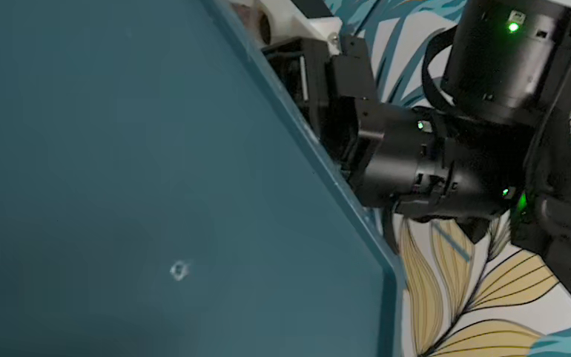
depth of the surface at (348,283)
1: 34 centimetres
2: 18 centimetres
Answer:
2
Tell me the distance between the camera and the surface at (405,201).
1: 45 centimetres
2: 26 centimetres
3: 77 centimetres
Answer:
2
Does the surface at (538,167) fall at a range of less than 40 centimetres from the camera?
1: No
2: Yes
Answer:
2
